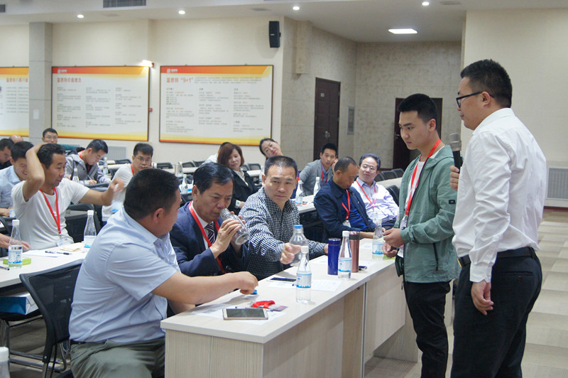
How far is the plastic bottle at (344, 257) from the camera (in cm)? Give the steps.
Edge pixels: (345, 230), (344, 278)
Real size ≈ 22.8 cm
Apparent size = √((345 − 344)² + (278 − 230)²) = 48 px
Focal length ≈ 710 px
Depth = focal length × real size / apparent size = 710 × 22.8 / 48 = 337.2 cm
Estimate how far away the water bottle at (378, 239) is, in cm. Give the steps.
Edge pixels: (378, 219), (378, 259)
Real size ≈ 23.0 cm
Apparent size = 259 − 219 = 40 px
Depth = focal length × real size / apparent size = 710 × 23.0 / 40 = 408.2 cm
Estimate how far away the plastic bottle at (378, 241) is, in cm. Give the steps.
Edge pixels: (378, 218), (377, 259)
Real size ≈ 23.1 cm
Apparent size = √((378 − 377)² + (259 − 218)²) = 41 px
Depth = focal length × real size / apparent size = 710 × 23.1 / 41 = 400.0 cm
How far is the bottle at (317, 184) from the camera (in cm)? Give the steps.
Edge pixels: (319, 176), (315, 194)
Real size ≈ 19.1 cm
Apparent size = √((319 − 315)² + (194 − 176)²) = 18 px
Depth = focal length × real size / apparent size = 710 × 19.1 / 18 = 753.4 cm
